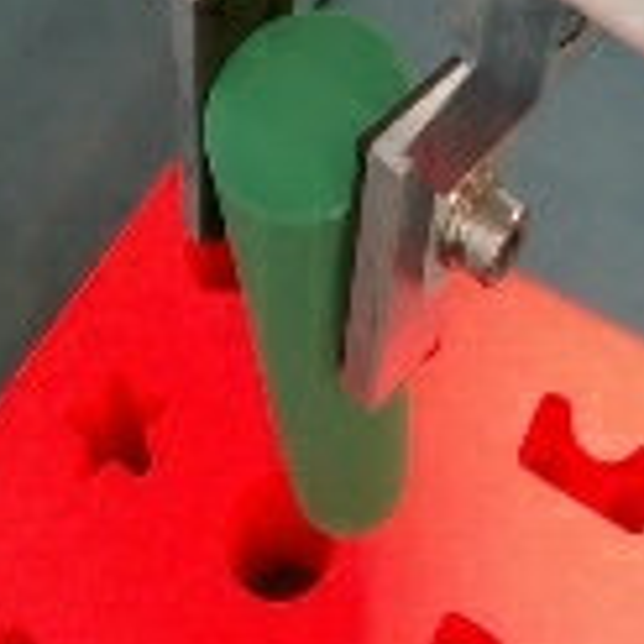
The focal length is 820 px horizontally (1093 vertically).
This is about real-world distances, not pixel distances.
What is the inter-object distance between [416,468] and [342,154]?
0.15 meters

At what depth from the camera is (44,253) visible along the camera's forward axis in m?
0.34

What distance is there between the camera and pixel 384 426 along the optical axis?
17.1cm

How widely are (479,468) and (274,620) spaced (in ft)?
0.25

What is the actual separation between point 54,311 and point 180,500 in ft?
0.38

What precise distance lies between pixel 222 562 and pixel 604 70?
0.30 m

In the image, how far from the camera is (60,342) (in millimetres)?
294

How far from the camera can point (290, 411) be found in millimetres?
164

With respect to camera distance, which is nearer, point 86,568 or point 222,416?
point 86,568

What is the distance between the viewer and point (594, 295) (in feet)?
1.21

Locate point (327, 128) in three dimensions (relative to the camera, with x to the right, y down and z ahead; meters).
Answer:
(0.001, -0.023, 0.132)

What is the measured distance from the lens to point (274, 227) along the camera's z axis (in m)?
0.13

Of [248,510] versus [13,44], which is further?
[13,44]

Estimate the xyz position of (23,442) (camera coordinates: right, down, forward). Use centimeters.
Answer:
(-10.3, 3.1, 27.3)

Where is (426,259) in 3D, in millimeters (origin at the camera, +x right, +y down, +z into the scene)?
(15, -7, 121)

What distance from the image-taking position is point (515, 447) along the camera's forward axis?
0.27 meters

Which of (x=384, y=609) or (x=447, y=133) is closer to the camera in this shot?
(x=447, y=133)

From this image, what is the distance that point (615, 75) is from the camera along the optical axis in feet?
1.44

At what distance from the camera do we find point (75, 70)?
0.36m

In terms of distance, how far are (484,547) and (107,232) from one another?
200mm

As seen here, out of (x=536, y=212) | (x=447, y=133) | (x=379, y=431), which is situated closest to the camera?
(x=447, y=133)

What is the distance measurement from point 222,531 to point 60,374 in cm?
7.8

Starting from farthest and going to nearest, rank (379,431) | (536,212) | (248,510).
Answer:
(536,212) > (248,510) > (379,431)
